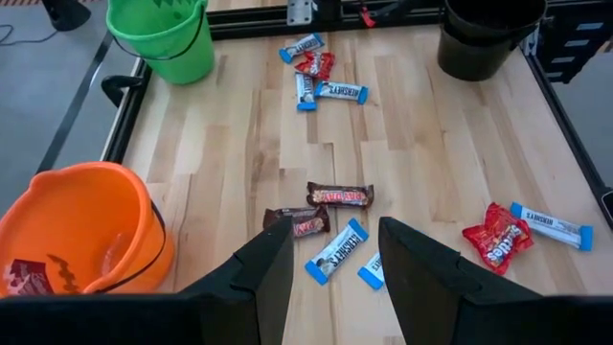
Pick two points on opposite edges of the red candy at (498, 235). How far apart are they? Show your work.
Actual size ≈ 6.7 cm
Opposite edges: (480, 254), (516, 218)
Apparent size = √((516 − 480)² + (254 − 218)²) = 51 px
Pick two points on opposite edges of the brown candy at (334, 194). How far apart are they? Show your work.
Actual size ≈ 9.1 cm
Opposite edges: (309, 193), (373, 196)
Apparent size = √((373 − 309)² + (196 − 193)²) = 64 px
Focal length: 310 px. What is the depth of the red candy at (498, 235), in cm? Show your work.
Depth = focal length × actual size / apparent size = 310 × 6.7 / 51 = 40.7 cm
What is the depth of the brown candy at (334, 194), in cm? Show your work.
Depth = focal length × actual size / apparent size = 310 × 9.1 / 64 = 44.1 cm
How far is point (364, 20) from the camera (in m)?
0.63
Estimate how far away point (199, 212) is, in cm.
46.7
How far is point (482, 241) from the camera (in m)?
0.40
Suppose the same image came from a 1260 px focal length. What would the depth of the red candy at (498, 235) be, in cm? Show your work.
Depth = focal length × actual size / apparent size = 1260 × 6.7 / 51 = 165.5 cm
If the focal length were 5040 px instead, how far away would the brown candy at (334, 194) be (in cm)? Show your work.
Depth = focal length × actual size / apparent size = 5040 × 9.1 / 64 = 716.6 cm
